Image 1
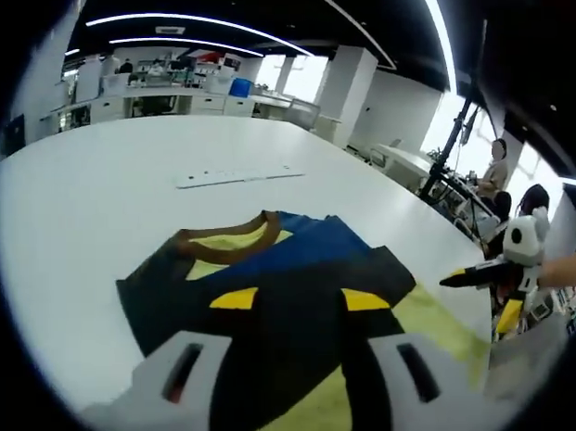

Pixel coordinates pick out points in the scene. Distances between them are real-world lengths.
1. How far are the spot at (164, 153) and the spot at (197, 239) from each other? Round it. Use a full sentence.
The straight-line distance between the spot at (164, 153) and the spot at (197, 239) is 0.30 m.
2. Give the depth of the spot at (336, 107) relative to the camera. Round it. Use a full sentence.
The depth at the spot at (336, 107) is 3.62 m.
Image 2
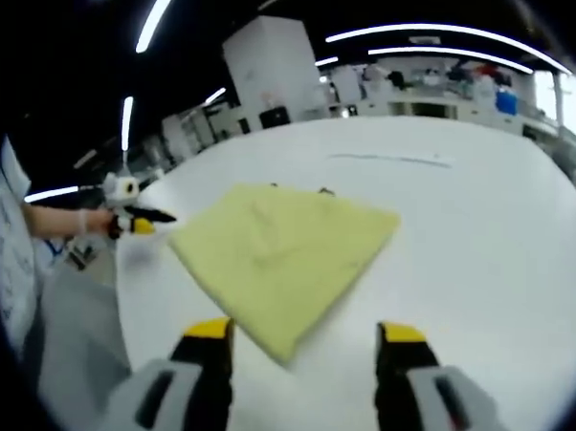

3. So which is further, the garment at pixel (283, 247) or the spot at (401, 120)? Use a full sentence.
From the camera's viewpoint, the farther of the garment at pixel (283, 247) and the spot at (401, 120) is the spot at (401, 120).
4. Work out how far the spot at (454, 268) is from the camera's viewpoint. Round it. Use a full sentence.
The spot at (454, 268) has a depth from the camera of 0.14 m.
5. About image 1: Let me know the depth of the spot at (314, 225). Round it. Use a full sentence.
From the lens, the spot at (314, 225) is about 0.29 m away.
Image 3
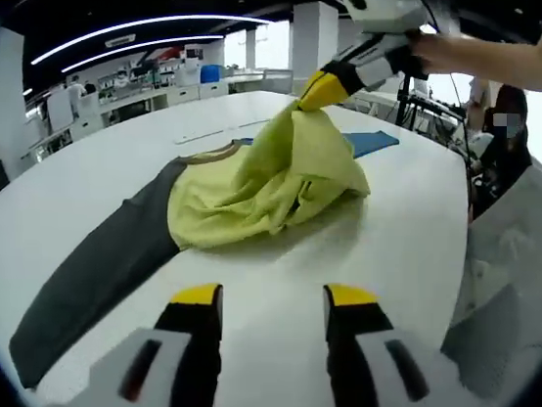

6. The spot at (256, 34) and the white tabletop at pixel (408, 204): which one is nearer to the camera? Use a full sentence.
Looking at the spot at (256, 34) and the white tabletop at pixel (408, 204), what sits nearer the lens is the white tabletop at pixel (408, 204).
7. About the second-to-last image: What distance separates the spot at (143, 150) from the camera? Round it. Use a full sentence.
Looking through the camera, the spot at (143, 150) is about 4.34 m away.
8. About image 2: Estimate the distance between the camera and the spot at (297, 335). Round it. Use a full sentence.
The depth at the spot at (297, 335) is 0.14 m.
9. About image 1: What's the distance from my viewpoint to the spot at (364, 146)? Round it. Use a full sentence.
The range from the camera to the spot at (364, 146) is 4.54 m.
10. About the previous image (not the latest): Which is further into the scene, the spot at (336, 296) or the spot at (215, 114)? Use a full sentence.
Of the spot at (336, 296) and the spot at (215, 114), the more distant from the viewpoint is the spot at (215, 114).
